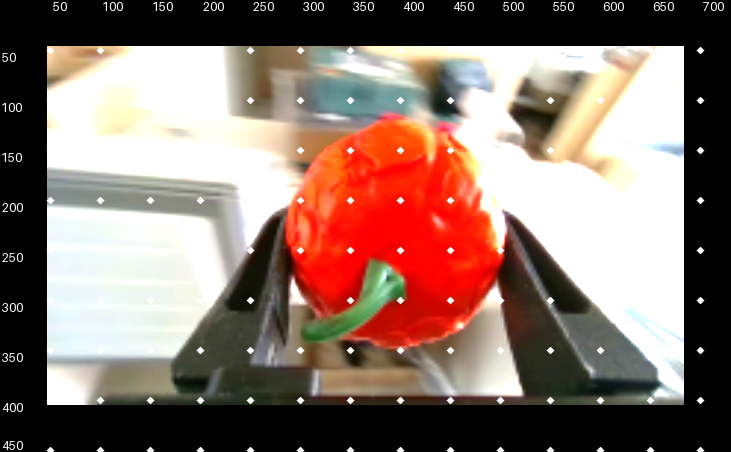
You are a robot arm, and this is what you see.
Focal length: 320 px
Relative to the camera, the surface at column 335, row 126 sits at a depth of 74.6 centimetres.
